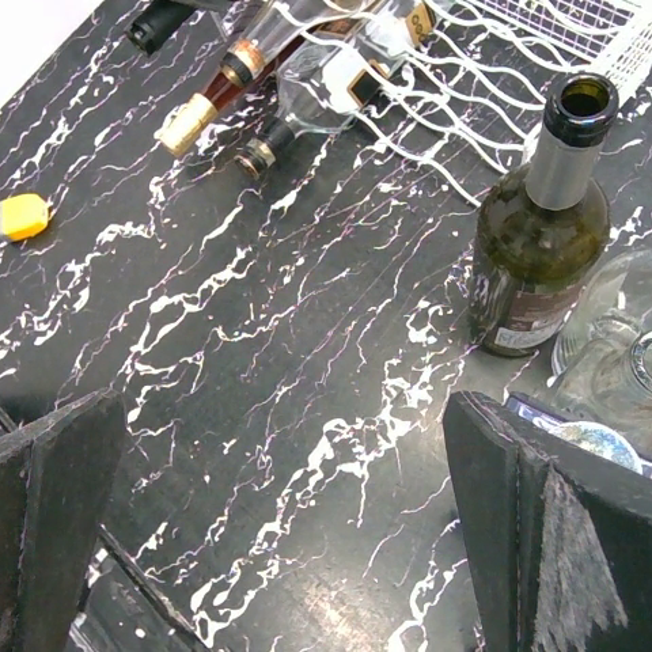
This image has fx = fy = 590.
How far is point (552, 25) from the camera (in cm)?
58.1
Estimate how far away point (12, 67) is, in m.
0.722
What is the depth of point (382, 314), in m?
0.537
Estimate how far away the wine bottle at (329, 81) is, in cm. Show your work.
Actual size ≈ 7.3 cm
Edge pixels: (298, 50), (356, 108)
Size in pixels = √((356 − 298)² + (108 − 50)²) = 82 px
Depth = focal length × actual size ÷ size in pixels = 590 × 7.3 ÷ 82 = 52.5 cm
